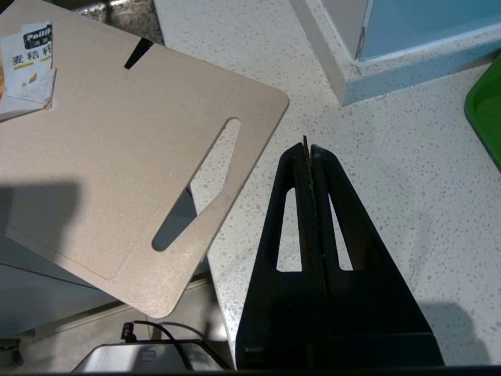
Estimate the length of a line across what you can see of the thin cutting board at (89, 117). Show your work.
Real span ≈ 24.9 cm
Edges: (19, 243), (135, 36)
Span in pixels = √((135 - 19)² + (243 - 36)²) = 237 px
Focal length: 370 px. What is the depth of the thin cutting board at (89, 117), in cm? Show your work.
Depth = focal length · real span / span in pixels = 370 · 24.9 / 237 = 38.9 cm
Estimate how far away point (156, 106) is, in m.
0.385
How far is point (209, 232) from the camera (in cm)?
32.8
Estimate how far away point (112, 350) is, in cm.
88.8
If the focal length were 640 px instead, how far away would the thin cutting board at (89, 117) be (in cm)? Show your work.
Depth = focal length · real span / span in pixels = 640 · 24.9 / 237 = 67.2 cm
